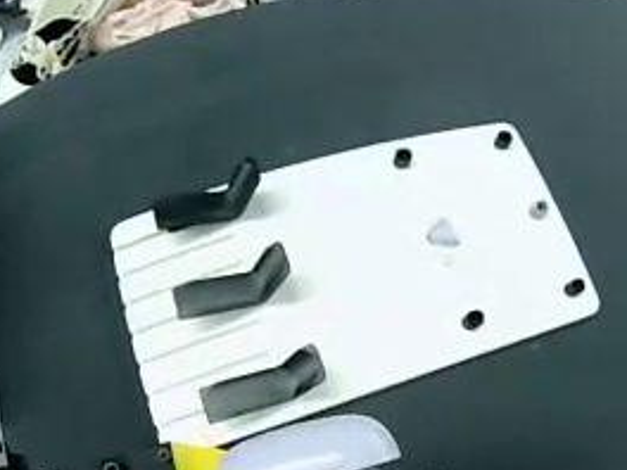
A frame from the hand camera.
[request] What's the depth to the white board located at x=383, y=271?
[reply] 12.2 inches.
[request] Looking at this photo, what's the depth of point x=483, y=269?
[reply] 12.3 inches.
[request] Work out how far point x=549, y=397 is from the camera's viewpoint.
[reply] 11.1 inches.
[request] What's the camera's distance to point x=281, y=157?
[reply] 13.9 inches.
[request] How far off is point x=609, y=380 from whoever took this picture?
[reply] 11.3 inches.
[request] Point x=419, y=371 is how far from the camera?
[reply] 11.2 inches.
[request] Taking depth into account, what's the distance between the white board located at x=383, y=271 and point x=281, y=157?
[reply] 4.4 inches.
[request] the camera and point x=160, y=84 more than 10 inches apart?
[reply] Yes.
